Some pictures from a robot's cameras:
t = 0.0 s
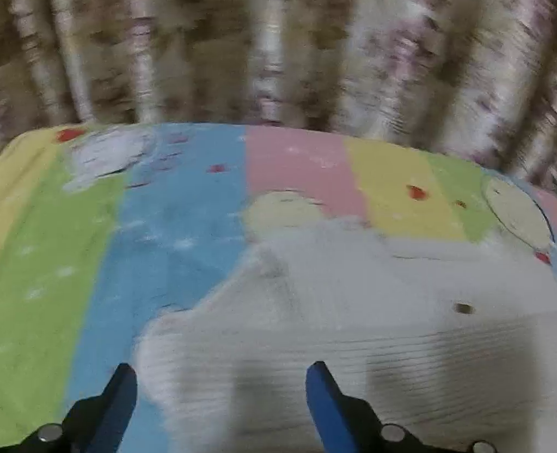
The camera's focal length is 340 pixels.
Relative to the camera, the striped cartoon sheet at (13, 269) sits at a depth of 0.207 m.
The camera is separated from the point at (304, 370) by 0.185 m.
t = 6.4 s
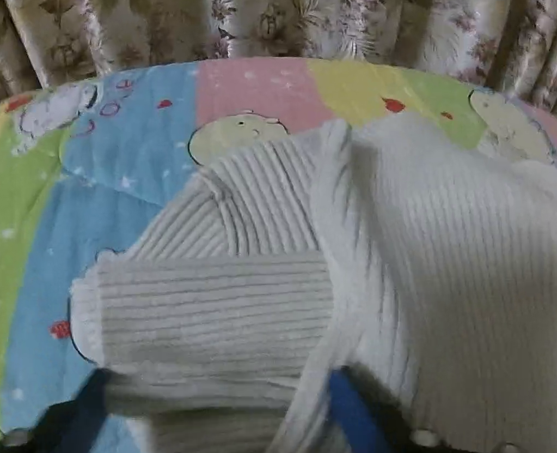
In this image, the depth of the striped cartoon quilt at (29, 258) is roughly 0.170 m.
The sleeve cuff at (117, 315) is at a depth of 0.126 m.
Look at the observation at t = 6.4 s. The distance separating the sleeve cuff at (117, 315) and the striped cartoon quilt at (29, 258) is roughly 0.102 m.
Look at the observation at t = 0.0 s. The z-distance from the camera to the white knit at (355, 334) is 0.208 m.
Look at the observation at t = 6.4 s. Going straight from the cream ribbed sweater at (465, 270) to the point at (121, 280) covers 0.166 m.
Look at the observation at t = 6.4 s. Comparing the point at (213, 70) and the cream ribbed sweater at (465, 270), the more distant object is the point at (213, 70).
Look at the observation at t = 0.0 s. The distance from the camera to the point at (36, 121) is 0.517 m.
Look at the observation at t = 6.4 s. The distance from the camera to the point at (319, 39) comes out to 0.547 m.
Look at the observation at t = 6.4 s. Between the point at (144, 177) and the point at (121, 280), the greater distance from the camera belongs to the point at (144, 177).
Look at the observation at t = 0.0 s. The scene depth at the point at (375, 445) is 0.069 m.
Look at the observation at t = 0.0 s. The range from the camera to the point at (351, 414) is 0.083 m.
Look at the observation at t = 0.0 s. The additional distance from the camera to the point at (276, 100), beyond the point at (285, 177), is 0.234 m.
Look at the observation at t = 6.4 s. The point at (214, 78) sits 0.309 m from the camera.
